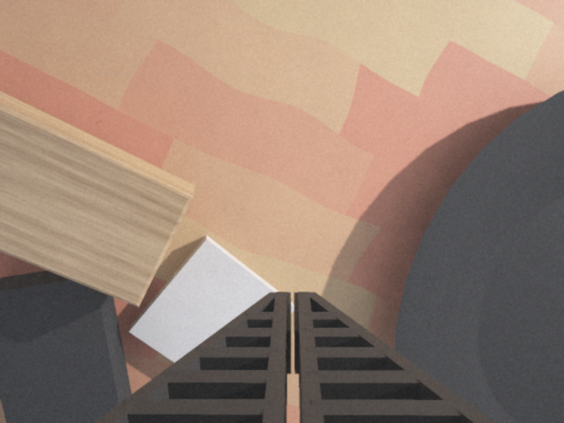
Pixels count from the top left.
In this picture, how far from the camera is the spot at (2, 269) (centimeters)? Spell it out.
sixteen centimetres
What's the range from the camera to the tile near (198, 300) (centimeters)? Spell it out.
seventeen centimetres
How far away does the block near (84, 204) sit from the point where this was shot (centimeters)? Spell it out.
thirteen centimetres
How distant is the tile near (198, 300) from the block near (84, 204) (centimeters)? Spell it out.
six centimetres
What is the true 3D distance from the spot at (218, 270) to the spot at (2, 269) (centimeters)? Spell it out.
eight centimetres
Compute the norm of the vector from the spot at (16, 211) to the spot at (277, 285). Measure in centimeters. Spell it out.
ten centimetres
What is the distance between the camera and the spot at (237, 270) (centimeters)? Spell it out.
seventeen centimetres
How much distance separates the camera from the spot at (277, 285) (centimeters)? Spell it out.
nineteen centimetres
